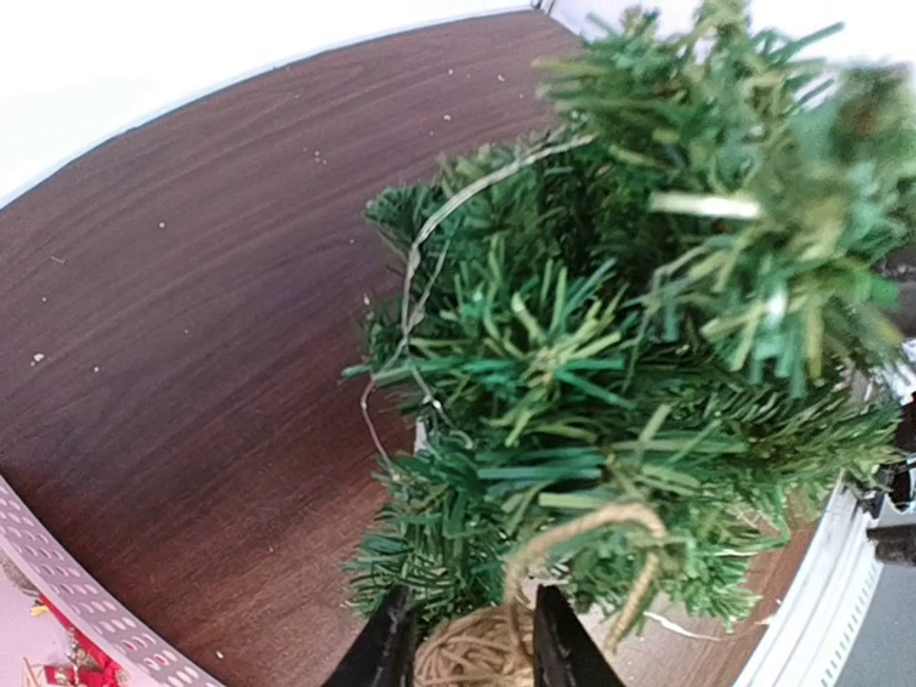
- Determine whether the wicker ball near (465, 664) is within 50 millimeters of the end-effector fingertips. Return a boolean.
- True
